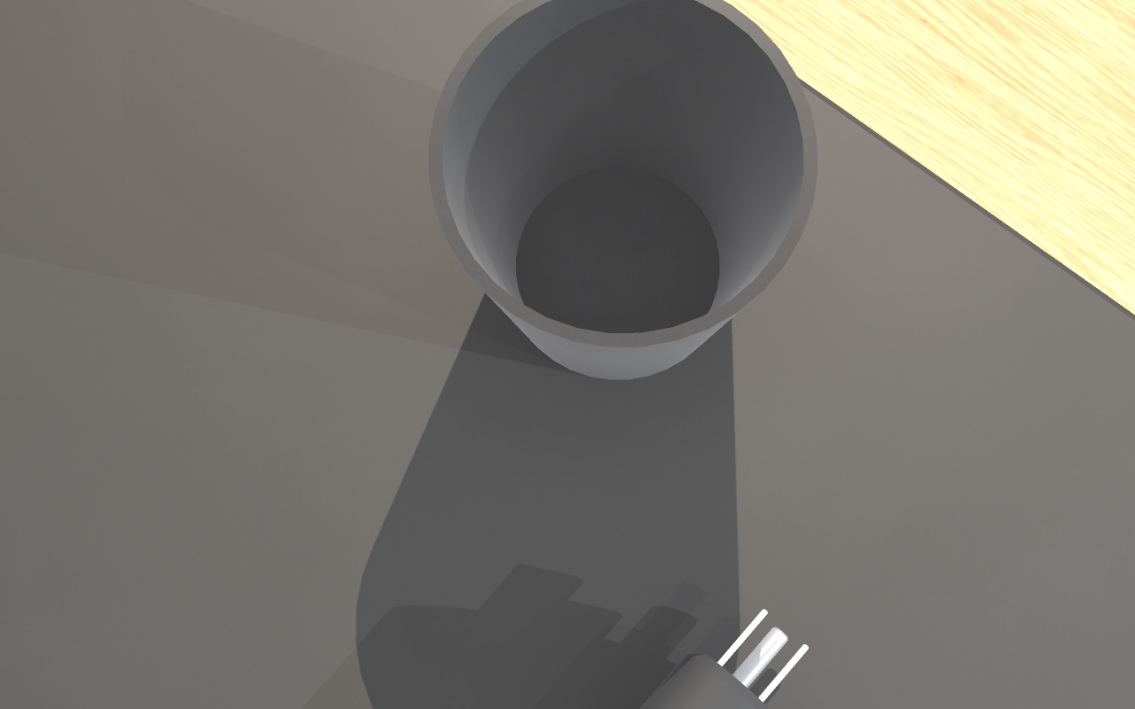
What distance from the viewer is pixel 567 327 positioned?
0.46m

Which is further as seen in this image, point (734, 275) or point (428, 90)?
point (428, 90)

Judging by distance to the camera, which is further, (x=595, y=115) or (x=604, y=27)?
(x=595, y=115)

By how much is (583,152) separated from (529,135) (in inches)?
1.18

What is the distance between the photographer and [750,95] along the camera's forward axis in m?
0.49

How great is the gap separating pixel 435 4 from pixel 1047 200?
0.80m

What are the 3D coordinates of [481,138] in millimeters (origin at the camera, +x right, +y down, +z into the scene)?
(-20, -49, 503)

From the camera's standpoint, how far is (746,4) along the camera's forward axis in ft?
4.40

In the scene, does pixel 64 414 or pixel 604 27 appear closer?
pixel 604 27

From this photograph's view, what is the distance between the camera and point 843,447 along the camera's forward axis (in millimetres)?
557

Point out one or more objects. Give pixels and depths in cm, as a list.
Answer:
- cup [622, 174]: 56.8 cm

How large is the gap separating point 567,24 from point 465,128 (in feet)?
0.11

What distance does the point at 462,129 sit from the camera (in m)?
0.49

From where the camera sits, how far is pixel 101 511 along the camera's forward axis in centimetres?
55.6

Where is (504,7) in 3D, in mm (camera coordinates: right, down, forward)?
(-17, -92, 582)

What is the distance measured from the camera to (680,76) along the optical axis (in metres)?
0.51

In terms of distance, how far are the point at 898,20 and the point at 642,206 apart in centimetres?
81.1

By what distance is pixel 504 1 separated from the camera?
0.58 metres
